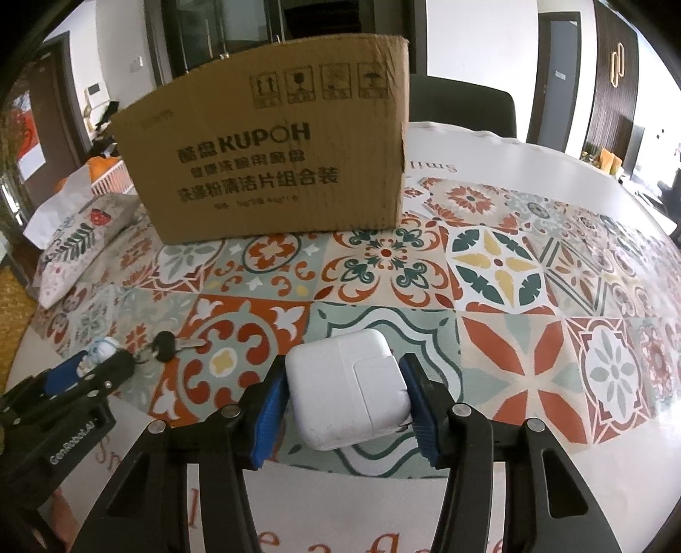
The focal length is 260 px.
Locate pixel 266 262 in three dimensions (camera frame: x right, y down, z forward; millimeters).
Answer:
(-61, -24, 197)

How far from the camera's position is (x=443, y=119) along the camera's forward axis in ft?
1.839

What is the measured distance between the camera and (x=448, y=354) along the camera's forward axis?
137 mm

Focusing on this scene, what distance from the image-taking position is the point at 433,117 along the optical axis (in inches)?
22.24

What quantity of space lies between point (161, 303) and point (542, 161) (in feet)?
2.027

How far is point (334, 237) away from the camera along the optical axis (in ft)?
0.684

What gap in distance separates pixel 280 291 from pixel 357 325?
0.193 feet

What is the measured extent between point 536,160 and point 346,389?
0.525 meters

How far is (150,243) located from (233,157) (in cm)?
17.2

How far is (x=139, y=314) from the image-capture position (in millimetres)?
172

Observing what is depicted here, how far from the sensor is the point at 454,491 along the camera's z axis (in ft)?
0.146

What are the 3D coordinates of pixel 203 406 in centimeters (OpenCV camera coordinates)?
(-8.1, 6.5, 12.5)

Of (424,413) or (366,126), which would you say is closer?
(424,413)

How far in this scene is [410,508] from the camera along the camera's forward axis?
0.287 feet

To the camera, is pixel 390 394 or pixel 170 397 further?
pixel 170 397

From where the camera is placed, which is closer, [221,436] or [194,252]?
[221,436]

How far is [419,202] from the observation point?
23.9cm

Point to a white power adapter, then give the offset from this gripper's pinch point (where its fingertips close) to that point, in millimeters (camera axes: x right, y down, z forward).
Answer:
(349,387), offset (1, -2, -37)
